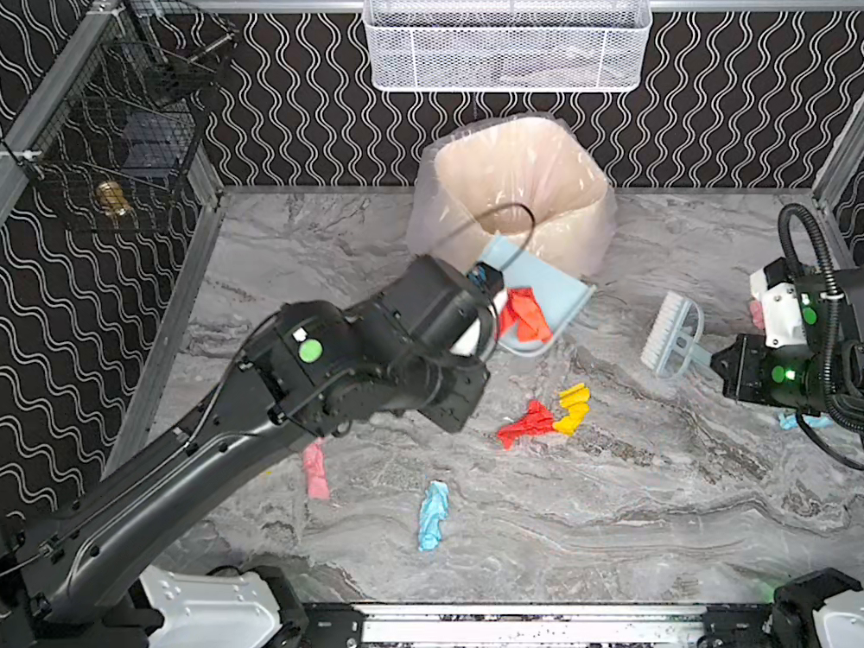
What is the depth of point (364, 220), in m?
1.19
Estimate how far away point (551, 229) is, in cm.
82.3
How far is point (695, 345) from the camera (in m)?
0.77
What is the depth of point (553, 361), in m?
1.00
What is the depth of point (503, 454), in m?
0.91
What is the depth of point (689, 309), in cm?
79.8
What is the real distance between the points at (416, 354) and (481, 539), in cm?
45.5
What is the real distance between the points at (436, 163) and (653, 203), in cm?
49.5
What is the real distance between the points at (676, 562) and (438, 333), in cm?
55.0
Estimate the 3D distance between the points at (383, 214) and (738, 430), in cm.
69.8
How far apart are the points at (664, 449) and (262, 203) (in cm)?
82.9
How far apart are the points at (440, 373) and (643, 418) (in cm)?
50.0
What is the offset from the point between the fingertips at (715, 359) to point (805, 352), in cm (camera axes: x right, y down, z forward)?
3.4, -2.8, -13.5
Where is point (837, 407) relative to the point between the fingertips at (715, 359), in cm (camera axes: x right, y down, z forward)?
1.5, 0.2, -22.4
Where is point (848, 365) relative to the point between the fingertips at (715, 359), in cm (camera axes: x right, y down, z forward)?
2.5, -3.0, -22.2
